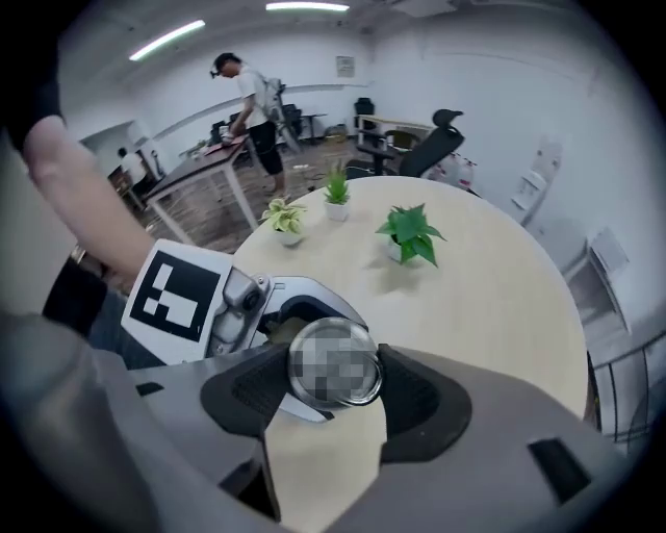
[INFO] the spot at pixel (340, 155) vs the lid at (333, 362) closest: The lid at (333, 362)
